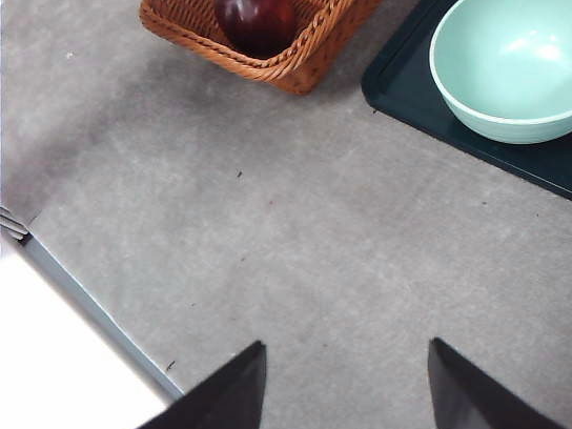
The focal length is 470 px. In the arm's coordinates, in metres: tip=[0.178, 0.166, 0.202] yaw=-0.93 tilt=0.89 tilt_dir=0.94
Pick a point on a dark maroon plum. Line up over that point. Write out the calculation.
Dark maroon plum: pixel (258, 19)
Going straight down, the gripper lands at: (448, 427)
Offset right in the picture ≈ -0.117 m
Offset up in the picture ≈ 0.309 m
Picture right, in the arm's axes = (cos(yaw), sin(yaw)) = (cos(-0.93), sin(-0.93)) = (0.598, -0.802)
Picture up, in the arm's axes = (-sin(yaw), cos(yaw)) = (0.802, 0.598)
Move = offset right · picture right + offset up · picture up = -0.117 · (0.598, -0.802) + 0.309 · (0.802, 0.598) = (0.178, 0.279) m
Target = tip + move = (0.178, 0.166) + (0.178, 0.279) = (0.356, 0.445) m
Length of the move = √(0.178² + 0.279²) = 0.331 m
Lined up before moving (within 0.02 m)? 0.331 ≥ 0.02, so no
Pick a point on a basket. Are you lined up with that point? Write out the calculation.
Basket: pixel (179, 16)
Going straight down, the gripper lands at: (448, 427)
Offset right in the picture ≈ -0.209 m
Offset up in the picture ≈ 0.359 m
Picture right, in the arm's axes = (cos(yaw), sin(yaw)) = (cos(-0.93), sin(-0.93)) = (0.598, -0.802)
Picture up, in the arm's axes = (-sin(yaw), cos(yaw)) = (0.802, 0.598)
Move = offset right · picture right + offset up · picture up = -0.209 · (0.598, -0.802) + 0.359 · (0.802, 0.598) = (0.163, 0.382) m
Target = tip + move = (0.178, 0.166) + (0.163, 0.382) = (0.341, 0.548) m
Length of the move = √(0.163² + 0.382²) = 0.415 m
Lined up (within 0.02 m)? 0.415 ≥ 0.02, so no
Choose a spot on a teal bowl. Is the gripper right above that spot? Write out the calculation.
Teal bowl: pixel (527, 63)
Going straight down, the gripper lands at: (448, 427)
Offset right in the picture ≈ 0.082 m
Offset up in the picture ≈ 0.245 m
Picture right, in the arm's axes = (cos(yaw), sin(yaw)) = (cos(-0.93), sin(-0.93)) = (0.598, -0.802)
Picture up, in the arm's axes = (-sin(yaw), cos(yaw)) = (0.802, 0.598)
Move = offset right · picture right + offset up · picture up = 0.082 · (0.598, -0.802) + 0.245 · (0.802, 0.598) = (0.246, 0.081) m
Target = tip + move = (0.178, 0.166) + (0.246, 0.081) = (0.424, 0.247) m
Length of the move = √(0.246² + 0.081²) = 0.259 m
Lined up (within 0.02 m)? 0.259 ≥ 0.02, so no
